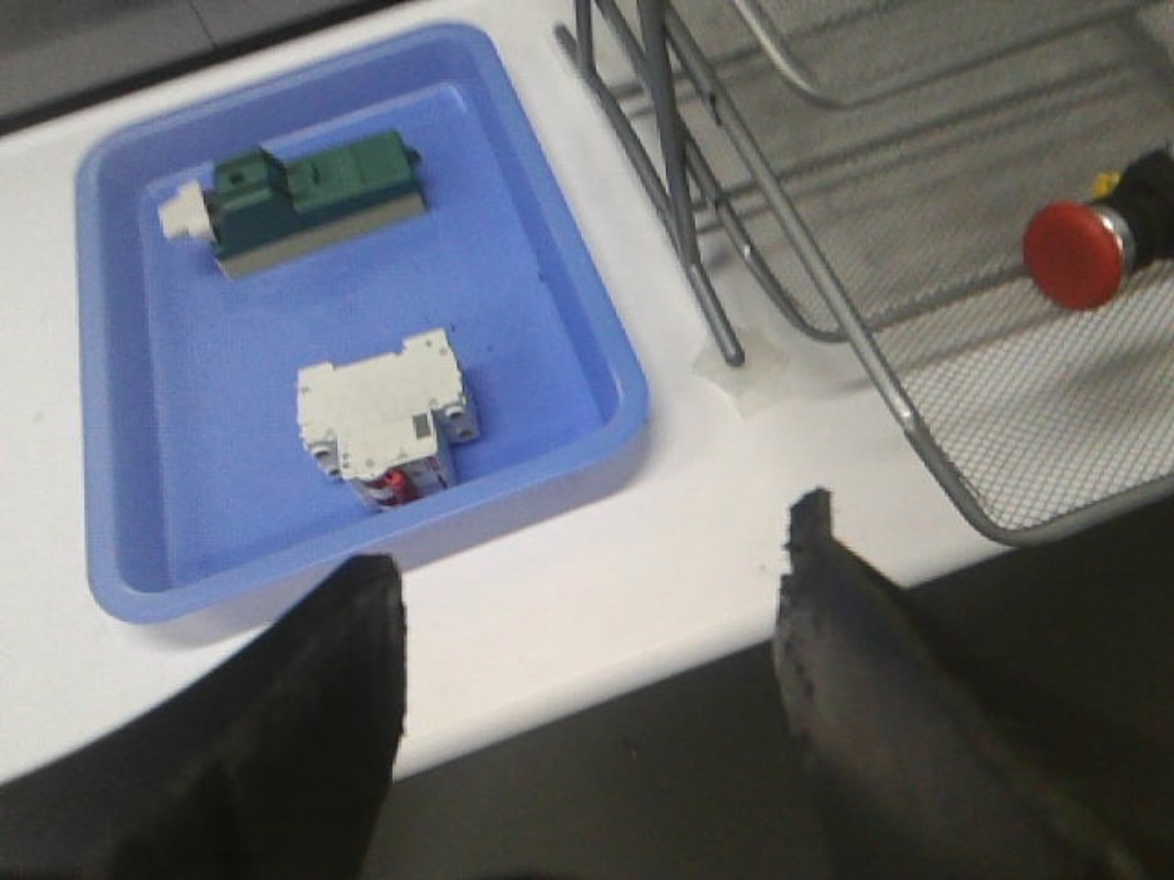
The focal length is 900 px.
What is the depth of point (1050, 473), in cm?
39.7
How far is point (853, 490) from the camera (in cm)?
40.7
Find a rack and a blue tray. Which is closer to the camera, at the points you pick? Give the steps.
Rack: at (866, 147), depth ≈ 49.7 cm
Blue tray: at (210, 505), depth ≈ 43.9 cm
Compare the depths: 43.9 < 49.7
Closer to the camera: blue tray
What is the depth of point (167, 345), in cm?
49.5
